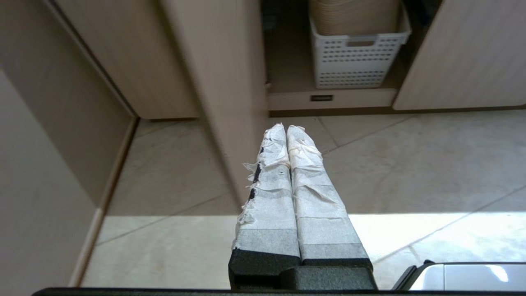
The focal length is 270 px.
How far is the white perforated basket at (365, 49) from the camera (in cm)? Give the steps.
Real size ≈ 24.4 cm
Edge pixels: (313, 57), (401, 44)
Apparent size = sqrt((401 - 313)^2 + (57 - 44)^2) = 89 px
Depth = focal length * real size / apparent size = 270 * 24.4 / 89 = 74.0 cm
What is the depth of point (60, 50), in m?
0.64
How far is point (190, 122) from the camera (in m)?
0.96
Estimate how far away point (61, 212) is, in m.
0.64
